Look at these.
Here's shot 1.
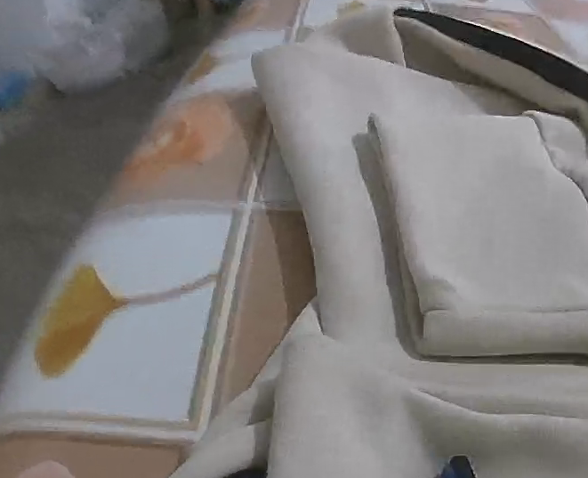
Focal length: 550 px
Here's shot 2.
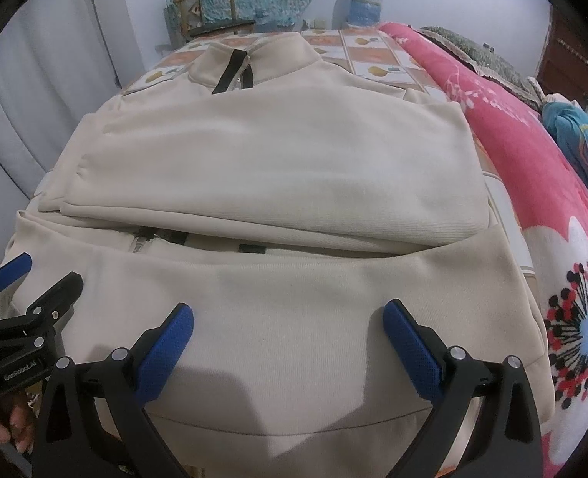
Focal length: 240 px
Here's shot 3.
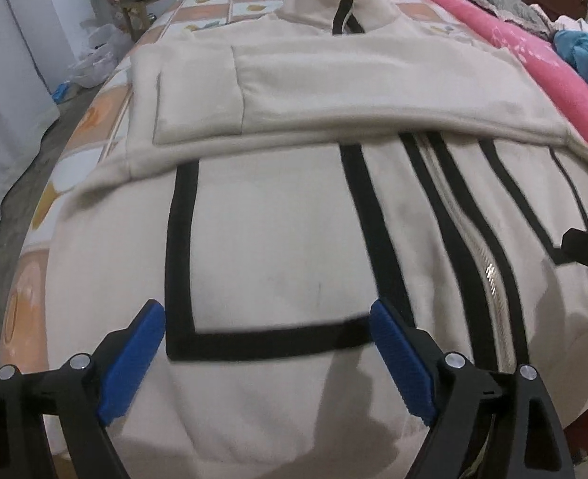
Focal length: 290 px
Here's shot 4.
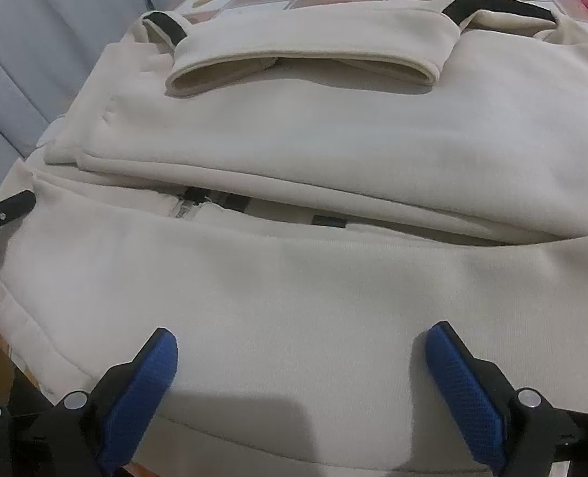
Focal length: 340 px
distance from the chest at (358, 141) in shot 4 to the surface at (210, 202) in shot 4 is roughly 7.7 centimetres
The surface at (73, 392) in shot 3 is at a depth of 5.1 centimetres.
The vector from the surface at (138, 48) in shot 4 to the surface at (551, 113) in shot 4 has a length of 35.9 centimetres.
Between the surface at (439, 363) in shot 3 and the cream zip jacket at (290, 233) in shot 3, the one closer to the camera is the surface at (439, 363) in shot 3.
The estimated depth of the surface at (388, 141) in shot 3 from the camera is 18.7 centimetres.
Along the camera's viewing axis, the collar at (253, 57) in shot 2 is 21.9 centimetres out.
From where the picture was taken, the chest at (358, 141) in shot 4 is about 14.7 centimetres away.
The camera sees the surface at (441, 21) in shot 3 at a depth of 36.8 centimetres.
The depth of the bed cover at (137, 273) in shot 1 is 18.6 centimetres.
